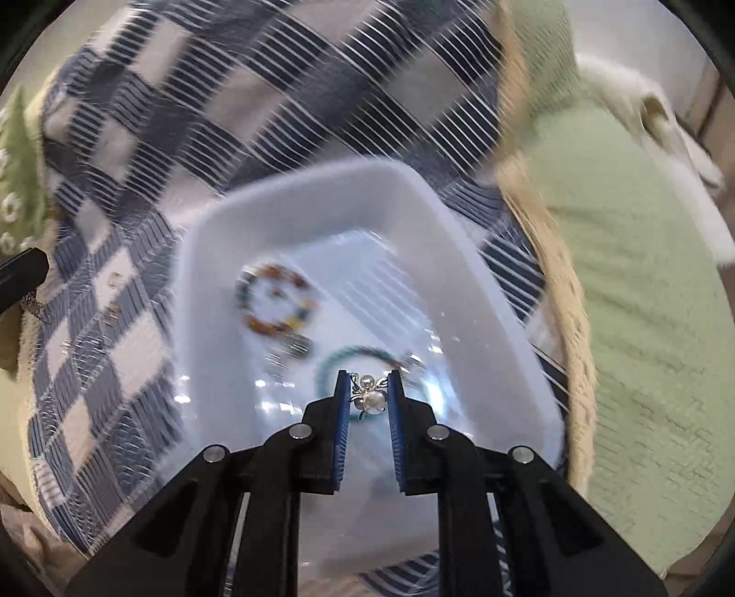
Depth estimate for the white tray seen at (414,221), please.
From the lens, the white tray seen at (414,221) is about 0.230 m away.
If I drew a straight line from the spot at pixel (490,442) to the pearl brooch seen at (370,395), how long would it be?
The straight-line distance between the spot at pixel (490,442) and the pearl brooch seen at (370,395) is 0.117 m.
How far do you reckon the spot at pixel (263,350) is from the white tray seen at (414,221)?
The vector from the spot at pixel (263,350) to the white tray seen at (414,221) has a length of 0.167 m.
